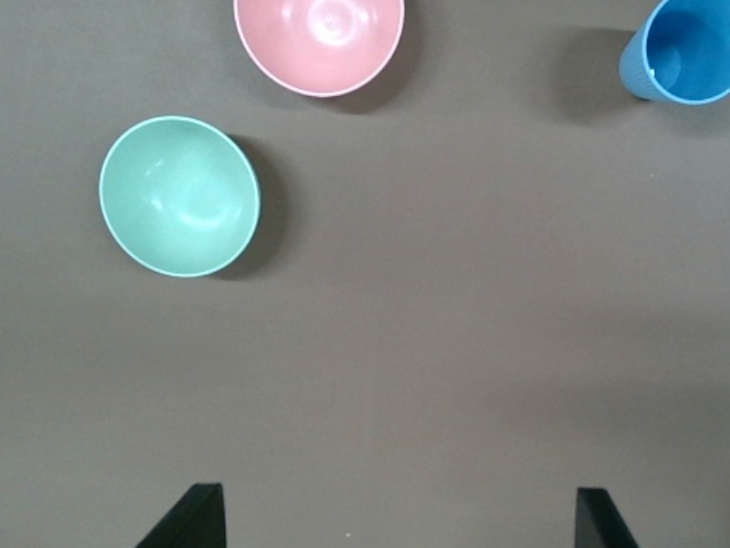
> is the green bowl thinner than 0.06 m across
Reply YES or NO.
NO
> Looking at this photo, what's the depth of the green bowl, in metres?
0.543 m
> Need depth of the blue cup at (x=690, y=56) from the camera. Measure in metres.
0.511 m
